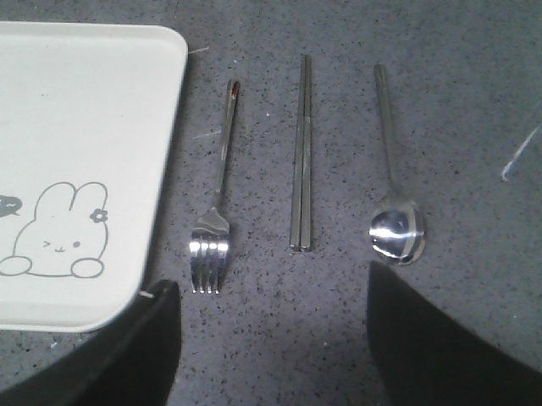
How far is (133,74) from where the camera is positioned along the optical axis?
0.357m

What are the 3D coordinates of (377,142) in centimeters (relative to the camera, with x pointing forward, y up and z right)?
(32.2, 3.9, 8.4)

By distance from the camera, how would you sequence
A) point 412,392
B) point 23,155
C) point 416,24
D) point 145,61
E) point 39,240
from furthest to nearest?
point 416,24 > point 145,61 > point 23,155 > point 39,240 > point 412,392

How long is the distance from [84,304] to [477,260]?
248 millimetres

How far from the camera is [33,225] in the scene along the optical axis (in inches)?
11.13

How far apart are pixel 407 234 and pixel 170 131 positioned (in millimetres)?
184

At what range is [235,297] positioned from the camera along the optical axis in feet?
0.847

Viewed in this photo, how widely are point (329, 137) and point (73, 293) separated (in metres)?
0.208

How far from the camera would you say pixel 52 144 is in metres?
0.319

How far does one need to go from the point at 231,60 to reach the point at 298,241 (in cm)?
18.4

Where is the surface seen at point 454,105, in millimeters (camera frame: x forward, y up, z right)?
(341, 71, 151)

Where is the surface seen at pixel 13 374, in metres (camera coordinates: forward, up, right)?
(0.235, -0.102, -0.143)

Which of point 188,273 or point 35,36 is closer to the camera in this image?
point 188,273

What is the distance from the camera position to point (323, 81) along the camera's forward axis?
35.6cm

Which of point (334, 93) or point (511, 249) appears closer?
point (511, 249)

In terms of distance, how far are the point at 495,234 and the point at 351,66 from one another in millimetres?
180

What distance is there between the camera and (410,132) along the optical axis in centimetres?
32.6

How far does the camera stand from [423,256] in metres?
0.272

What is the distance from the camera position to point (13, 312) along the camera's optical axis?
0.826ft

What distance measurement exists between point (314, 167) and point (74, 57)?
23.4 cm

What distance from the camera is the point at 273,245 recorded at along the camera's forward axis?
0.906 feet

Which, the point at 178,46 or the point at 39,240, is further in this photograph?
the point at 178,46

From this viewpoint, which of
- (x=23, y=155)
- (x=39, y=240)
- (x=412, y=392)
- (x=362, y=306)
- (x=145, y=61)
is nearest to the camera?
(x=412, y=392)
